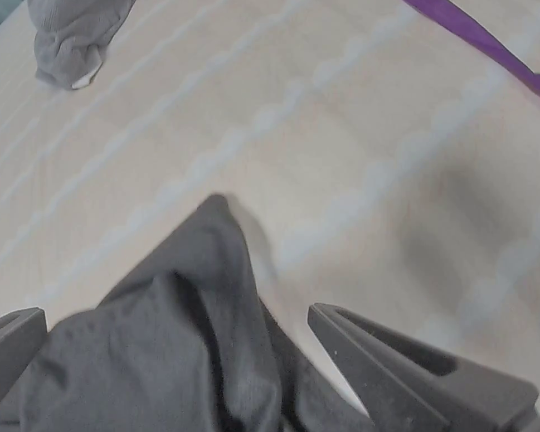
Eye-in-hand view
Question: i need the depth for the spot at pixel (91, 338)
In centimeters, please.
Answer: about 15.1cm

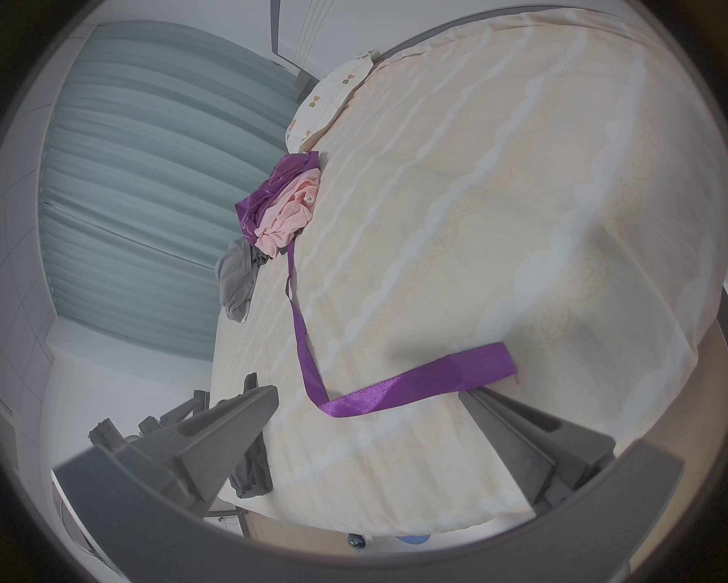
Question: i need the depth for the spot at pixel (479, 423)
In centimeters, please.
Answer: about 6.7cm

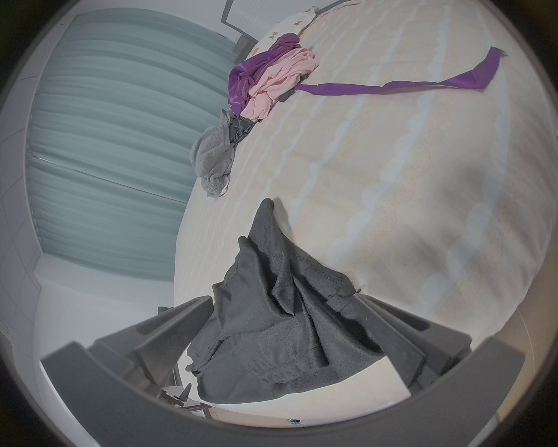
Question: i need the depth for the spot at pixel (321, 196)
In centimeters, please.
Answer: about 15.4cm

